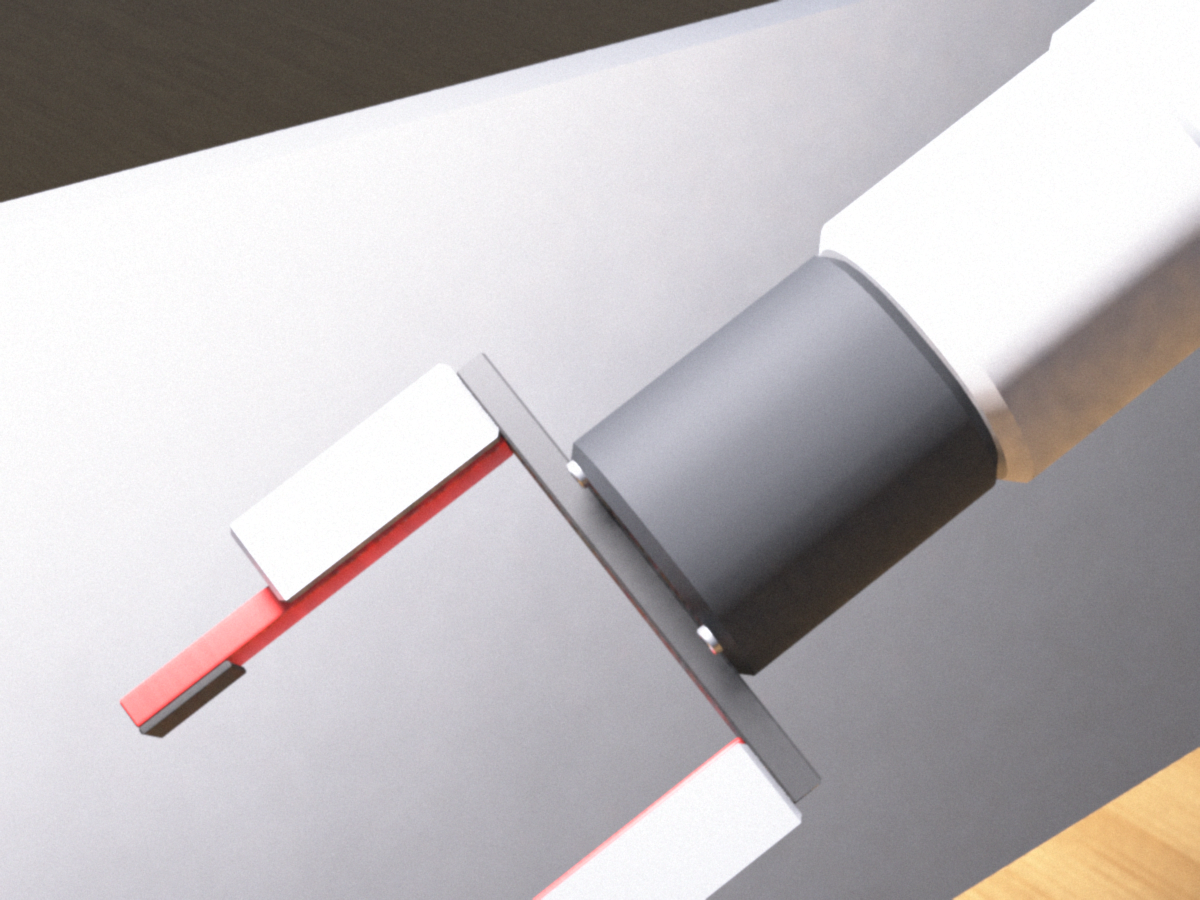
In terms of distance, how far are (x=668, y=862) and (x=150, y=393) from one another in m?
0.35

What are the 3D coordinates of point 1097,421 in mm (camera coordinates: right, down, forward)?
(82, -5, 348)

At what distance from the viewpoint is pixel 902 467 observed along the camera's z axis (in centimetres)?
33.5

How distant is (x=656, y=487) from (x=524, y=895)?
1.757 ft

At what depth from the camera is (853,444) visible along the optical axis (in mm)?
333

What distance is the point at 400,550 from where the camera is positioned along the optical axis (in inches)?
28.74

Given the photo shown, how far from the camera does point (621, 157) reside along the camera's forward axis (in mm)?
729

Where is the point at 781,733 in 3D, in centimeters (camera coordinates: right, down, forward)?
(2.9, 4.5, 33.7)

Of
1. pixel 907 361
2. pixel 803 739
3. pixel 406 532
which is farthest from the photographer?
pixel 803 739

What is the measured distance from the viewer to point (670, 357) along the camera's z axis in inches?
30.74

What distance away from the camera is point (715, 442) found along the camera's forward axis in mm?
335

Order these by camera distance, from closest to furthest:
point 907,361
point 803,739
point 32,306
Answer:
point 907,361 < point 32,306 < point 803,739

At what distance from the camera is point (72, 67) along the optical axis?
4055 millimetres

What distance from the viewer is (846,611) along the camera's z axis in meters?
0.91

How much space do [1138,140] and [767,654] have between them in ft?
0.33

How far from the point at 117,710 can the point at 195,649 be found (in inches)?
13.44

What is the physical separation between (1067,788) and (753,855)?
2.585 feet

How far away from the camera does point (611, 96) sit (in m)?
0.72

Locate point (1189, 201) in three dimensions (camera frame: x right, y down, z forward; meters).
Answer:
(0.093, -0.039, 0.333)

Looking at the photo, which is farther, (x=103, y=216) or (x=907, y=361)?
(x=103, y=216)

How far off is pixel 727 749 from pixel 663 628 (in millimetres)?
22

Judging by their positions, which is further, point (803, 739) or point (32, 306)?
point (803, 739)

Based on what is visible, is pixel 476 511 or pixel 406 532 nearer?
pixel 406 532
